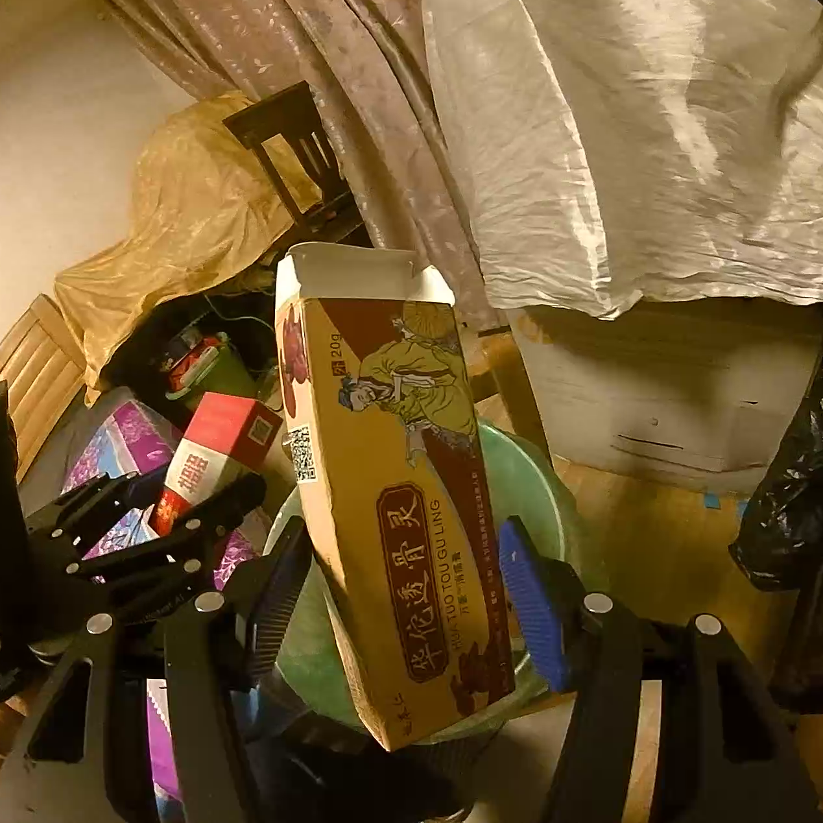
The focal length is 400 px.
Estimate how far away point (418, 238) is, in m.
1.199
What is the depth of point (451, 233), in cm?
102.5
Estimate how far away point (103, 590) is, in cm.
10.4
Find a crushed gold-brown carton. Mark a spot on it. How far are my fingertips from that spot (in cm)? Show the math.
Where the fingertips would meet: at (407, 531), depth: about 12.9 cm
Crushed gold-brown carton: at (381, 423), depth: about 10.6 cm
Ahead = object depth - fingertip depth = 10.6 - 12.9 = -2.3 cm
Right of the fingertips: about -0.7 cm
Down from the fingertips: about -3.6 cm
Distance = sqrt(ahead^2 + right^2 + down^2) = sqrt((-2.3)^2 + (-0.7)^2 + (-3.6)^2) = 4.3 cm
